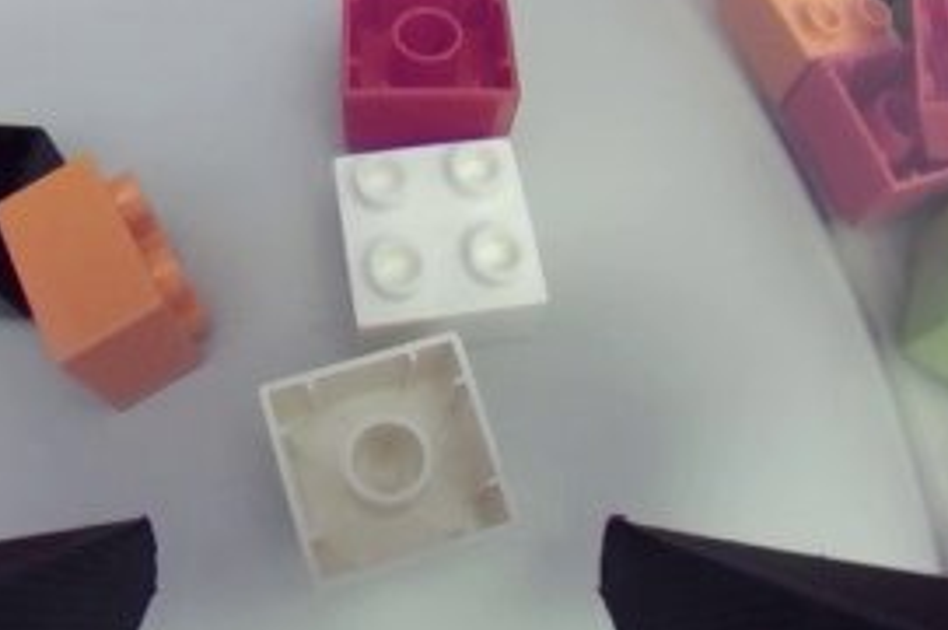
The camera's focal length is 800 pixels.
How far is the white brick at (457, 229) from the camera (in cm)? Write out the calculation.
Physical size ~ 3.2 cm
Opposite edges: (343, 246), (530, 219)
Size in the image = sqrt((530 - 343)**2 + (246 - 219)**2) = 189 px
Depth = focal length * physical size / size in the image = 800 * 3.2 / 189 = 13.5 cm
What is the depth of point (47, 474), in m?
0.136
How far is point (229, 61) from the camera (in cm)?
16.4
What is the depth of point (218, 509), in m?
0.135
